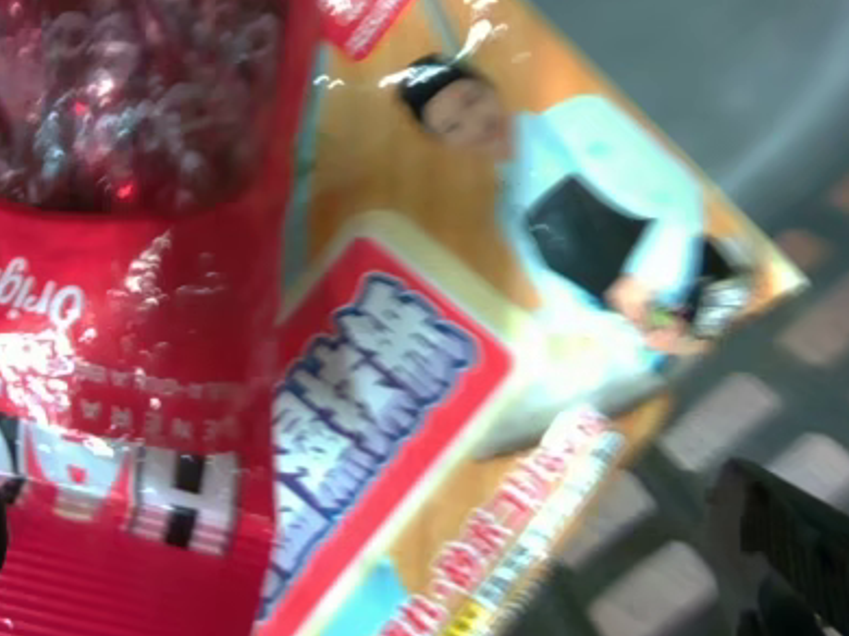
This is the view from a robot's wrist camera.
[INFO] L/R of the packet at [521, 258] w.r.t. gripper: Right
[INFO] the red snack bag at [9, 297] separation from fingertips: 6.8 cm
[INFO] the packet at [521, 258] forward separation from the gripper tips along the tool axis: 6.3 cm
